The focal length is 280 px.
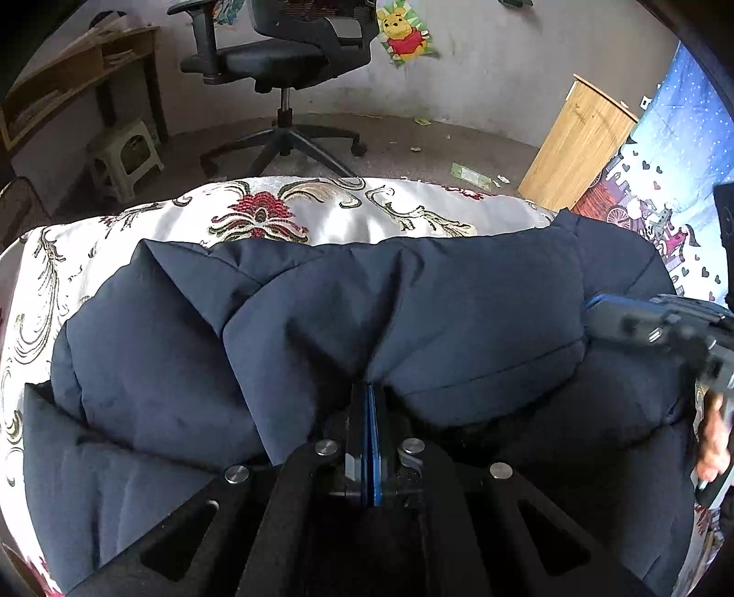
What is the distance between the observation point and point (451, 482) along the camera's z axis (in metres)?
0.064

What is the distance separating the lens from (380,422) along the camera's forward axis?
0.090 m

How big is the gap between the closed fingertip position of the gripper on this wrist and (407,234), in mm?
132

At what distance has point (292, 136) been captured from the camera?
76.1 centimetres

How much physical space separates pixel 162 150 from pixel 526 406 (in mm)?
1665

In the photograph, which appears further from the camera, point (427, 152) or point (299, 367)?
point (427, 152)

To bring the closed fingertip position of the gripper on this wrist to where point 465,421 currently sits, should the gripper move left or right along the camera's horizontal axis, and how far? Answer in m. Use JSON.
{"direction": "right", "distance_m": 0.045}

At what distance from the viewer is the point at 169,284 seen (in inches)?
4.18

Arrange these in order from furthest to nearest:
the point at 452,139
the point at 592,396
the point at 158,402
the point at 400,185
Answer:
1. the point at 452,139
2. the point at 400,185
3. the point at 592,396
4. the point at 158,402

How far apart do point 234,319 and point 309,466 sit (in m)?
0.064

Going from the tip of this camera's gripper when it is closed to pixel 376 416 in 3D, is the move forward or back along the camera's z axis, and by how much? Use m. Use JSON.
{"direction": "back", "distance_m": 0.037}

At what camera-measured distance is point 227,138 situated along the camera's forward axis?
1.051 m

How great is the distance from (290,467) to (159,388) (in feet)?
0.209

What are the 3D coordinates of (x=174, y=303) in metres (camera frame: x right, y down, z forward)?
(-0.081, -0.007, 0.102)

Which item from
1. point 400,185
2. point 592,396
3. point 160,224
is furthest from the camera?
point 400,185

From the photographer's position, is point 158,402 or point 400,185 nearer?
point 158,402

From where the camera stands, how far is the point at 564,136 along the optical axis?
2.580 feet

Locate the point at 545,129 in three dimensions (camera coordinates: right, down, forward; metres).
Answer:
(1.446, -1.512, 1.500)

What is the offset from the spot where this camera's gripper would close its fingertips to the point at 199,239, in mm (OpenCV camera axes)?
(-109, -88, 30)

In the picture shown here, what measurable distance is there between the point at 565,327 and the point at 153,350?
0.201 metres

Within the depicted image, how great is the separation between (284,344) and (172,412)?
0.054m

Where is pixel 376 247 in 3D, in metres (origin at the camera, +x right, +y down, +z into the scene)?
(0.006, -0.033, 0.127)

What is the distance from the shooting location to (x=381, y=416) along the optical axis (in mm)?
93

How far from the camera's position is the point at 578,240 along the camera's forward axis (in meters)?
0.171

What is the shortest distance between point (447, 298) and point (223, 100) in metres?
1.645

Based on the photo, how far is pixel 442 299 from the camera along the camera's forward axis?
0.395 feet

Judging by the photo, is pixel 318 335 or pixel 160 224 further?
pixel 160 224
